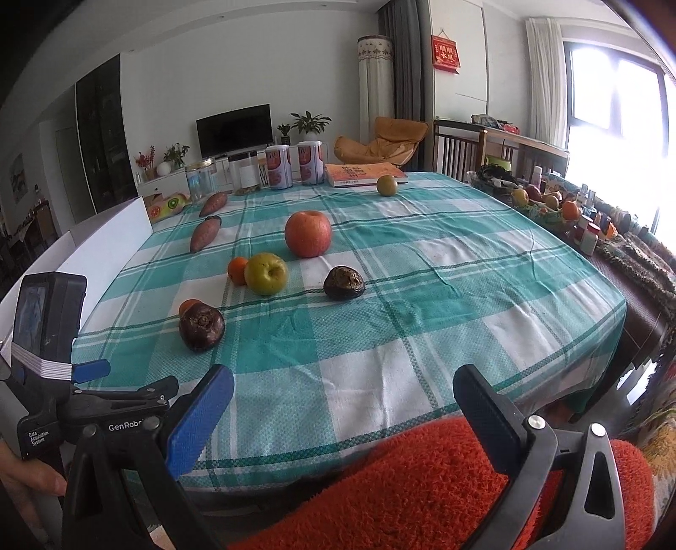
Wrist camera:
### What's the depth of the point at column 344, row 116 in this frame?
approx. 257.6 cm

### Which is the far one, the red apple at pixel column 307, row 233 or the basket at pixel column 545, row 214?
the basket

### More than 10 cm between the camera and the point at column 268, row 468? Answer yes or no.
yes

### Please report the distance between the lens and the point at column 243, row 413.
approx. 17.7 cm

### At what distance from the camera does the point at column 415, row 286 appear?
approx. 29.6 cm

